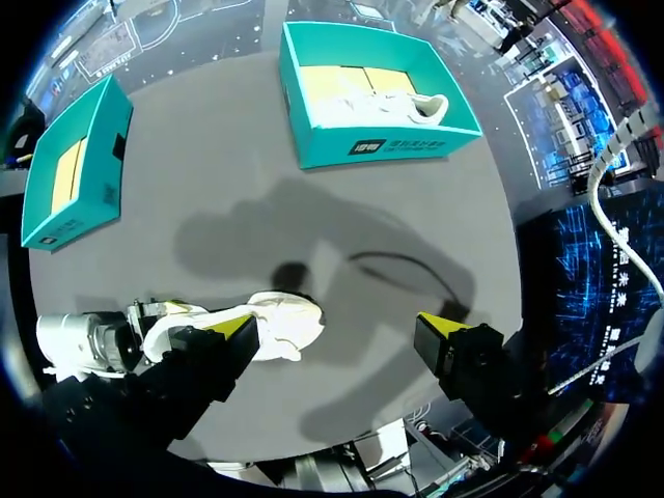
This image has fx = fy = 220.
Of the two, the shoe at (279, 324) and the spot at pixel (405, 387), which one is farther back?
The spot at pixel (405, 387)
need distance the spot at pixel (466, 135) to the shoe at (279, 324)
Approximately 47.7 centimetres
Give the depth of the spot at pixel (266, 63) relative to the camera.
Approximately 39.3 centimetres
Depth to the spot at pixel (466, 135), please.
Approximately 34.5 centimetres
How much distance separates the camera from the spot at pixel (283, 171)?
Approximately 38.3 centimetres
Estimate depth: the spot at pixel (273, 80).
Approximately 39.4 centimetres
